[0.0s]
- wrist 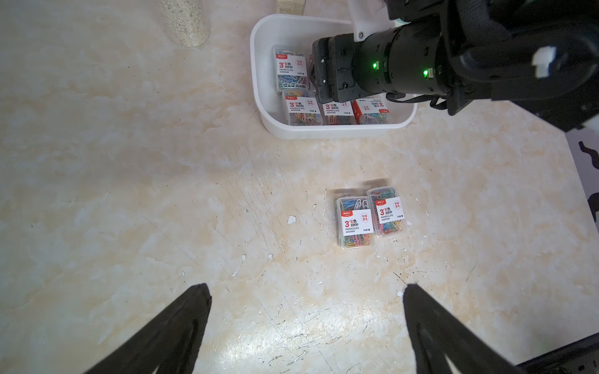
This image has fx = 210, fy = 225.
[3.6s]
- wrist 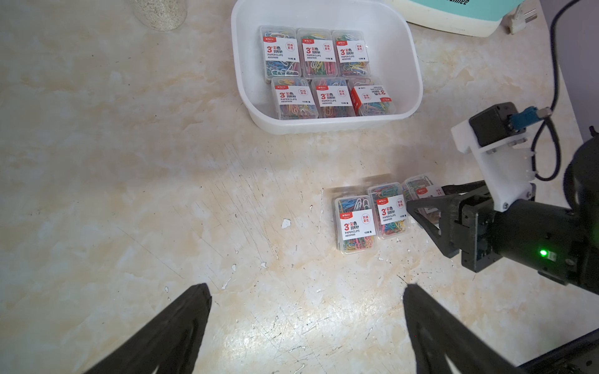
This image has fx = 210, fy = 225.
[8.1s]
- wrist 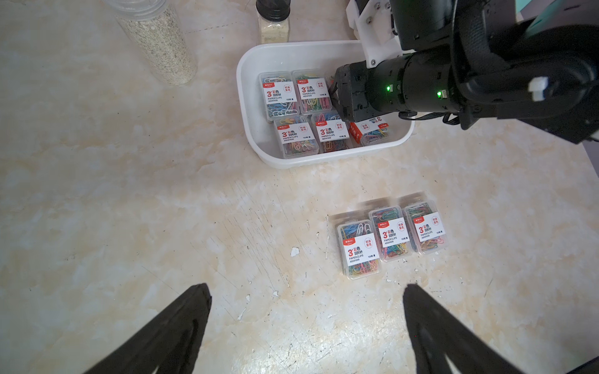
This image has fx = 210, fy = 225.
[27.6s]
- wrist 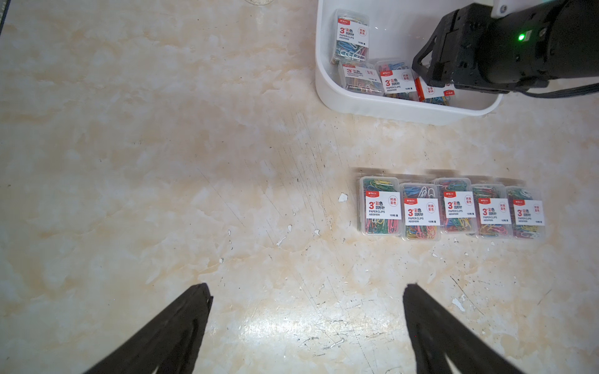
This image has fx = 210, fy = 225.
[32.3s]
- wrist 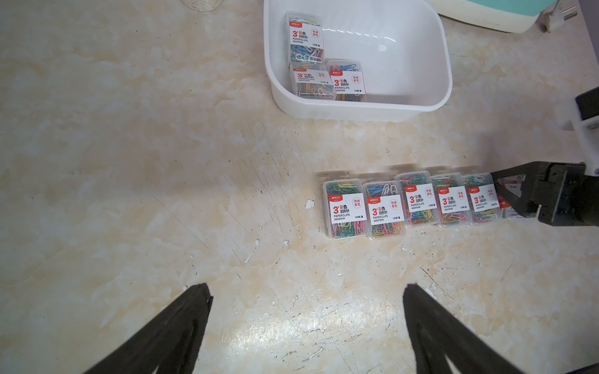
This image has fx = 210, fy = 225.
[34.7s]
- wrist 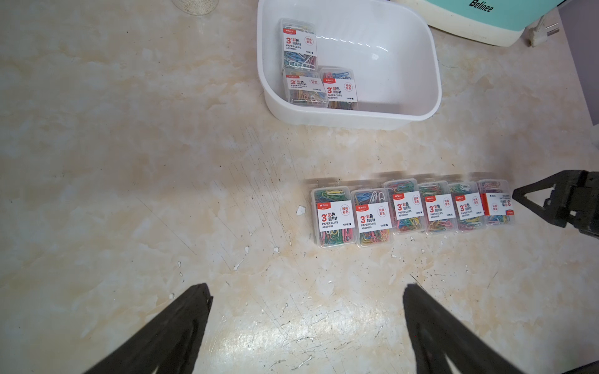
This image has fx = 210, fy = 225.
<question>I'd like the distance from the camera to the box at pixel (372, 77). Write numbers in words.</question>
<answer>Thirty-three centimetres.</answer>
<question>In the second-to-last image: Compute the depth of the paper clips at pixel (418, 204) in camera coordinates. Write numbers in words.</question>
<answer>Twenty-seven centimetres.</answer>
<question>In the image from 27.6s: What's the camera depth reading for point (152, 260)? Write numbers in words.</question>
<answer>Twenty-four centimetres.</answer>
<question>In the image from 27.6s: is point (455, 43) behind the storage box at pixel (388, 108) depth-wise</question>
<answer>No.</answer>
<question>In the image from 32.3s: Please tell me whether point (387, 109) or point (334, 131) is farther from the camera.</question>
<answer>Point (334, 131).</answer>
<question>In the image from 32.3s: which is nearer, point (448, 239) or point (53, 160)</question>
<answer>Point (53, 160).</answer>
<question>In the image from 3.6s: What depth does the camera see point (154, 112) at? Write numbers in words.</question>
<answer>Twenty-six centimetres.</answer>
